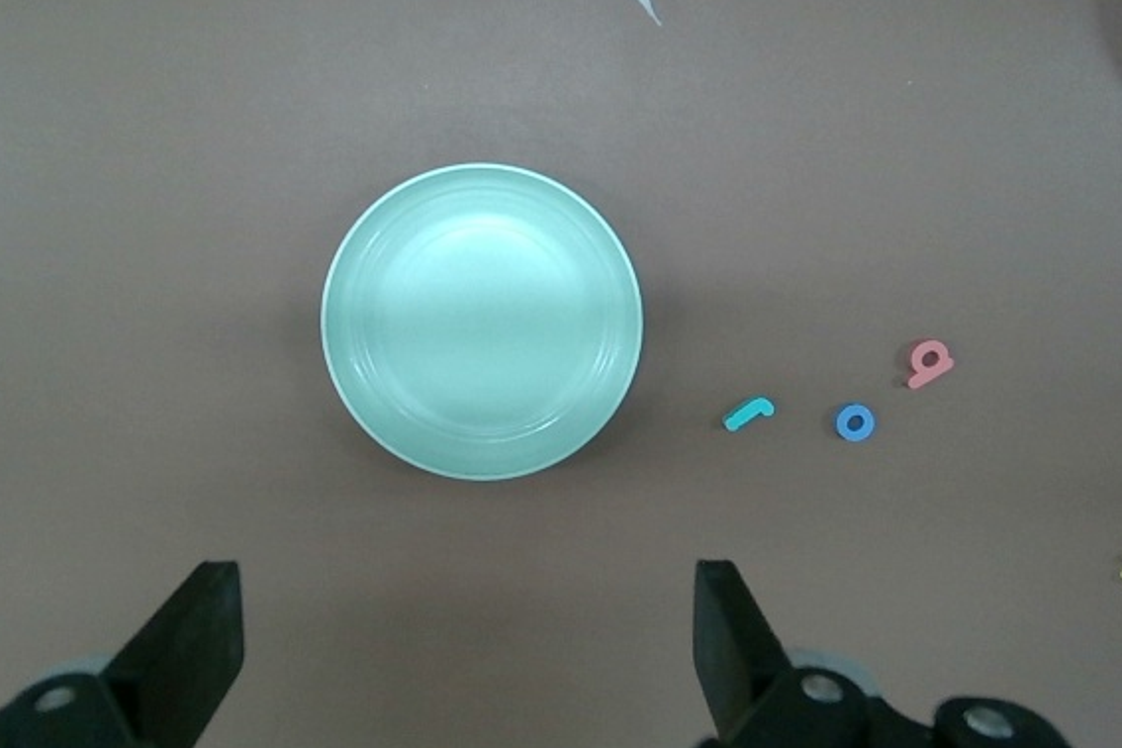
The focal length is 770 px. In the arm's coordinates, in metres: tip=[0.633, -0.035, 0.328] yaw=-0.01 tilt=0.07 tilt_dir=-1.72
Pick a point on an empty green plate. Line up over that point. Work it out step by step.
Empty green plate: pixel (483, 321)
Spot straight below the gripper: (507, 305)
Offset right in the image ≈ -0.016 m
Offset up in the image ≈ -0.010 m
Image right, in the arm's axes = (cos(yaw), sin(yaw)) = (cos(-0.01), sin(-0.01)) = (1.000, -0.010)
Image up, in the arm's axes = (-sin(yaw), cos(yaw)) = (0.010, 1.000)
Move = offset right × image right + offset up × image up = -0.016 × (1.000, -0.010) + (-0.010) × (0.010, 1.000) = (-0.016, -0.010) m
Target = tip + move = (0.633, -0.035) + (-0.016, -0.010) = (0.617, -0.045) m
Length of the move = √((-0.016)² + (-0.010)²) = 0.019 m
Lined up before moving (within 0.02 m)? 0.019 < 0.02, so yes
